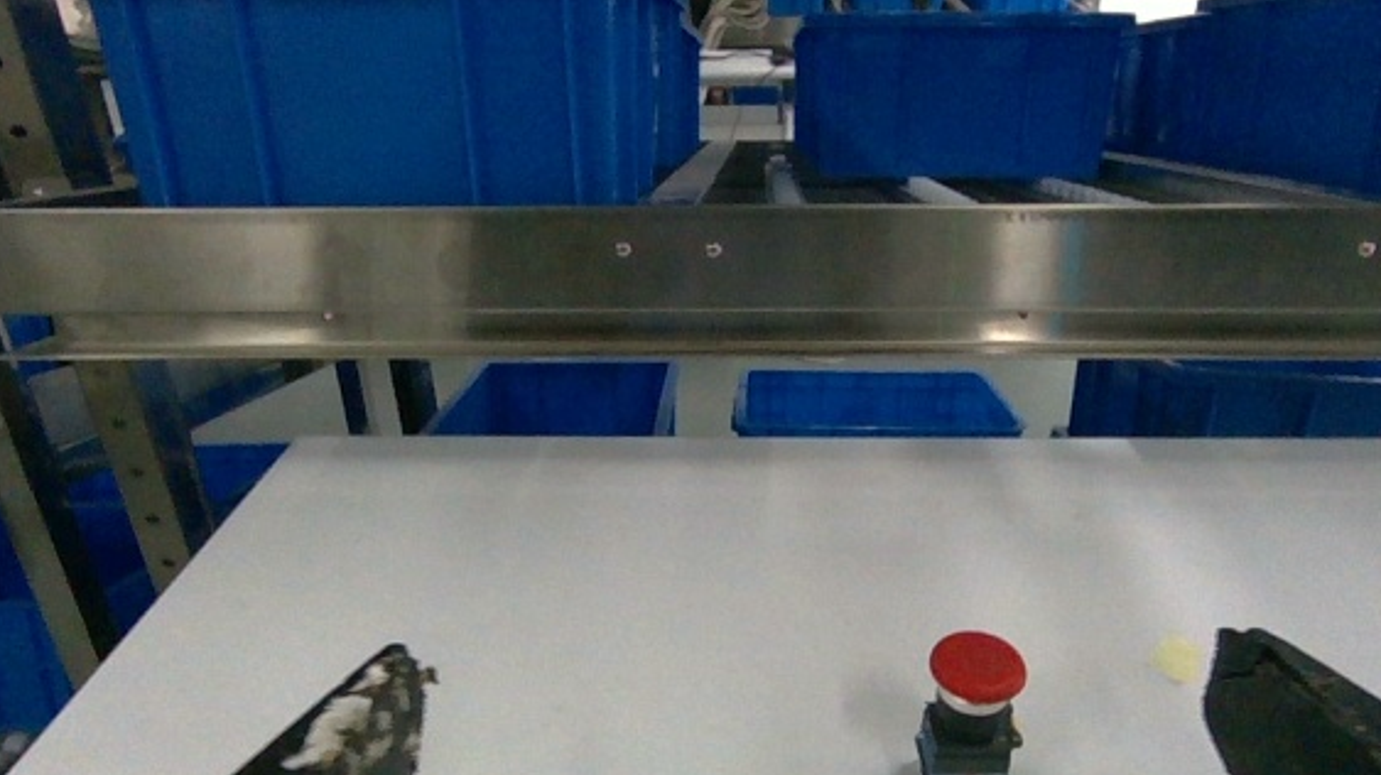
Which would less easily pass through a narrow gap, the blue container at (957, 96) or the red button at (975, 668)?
the blue container
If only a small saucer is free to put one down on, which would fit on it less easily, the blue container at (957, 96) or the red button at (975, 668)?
the blue container
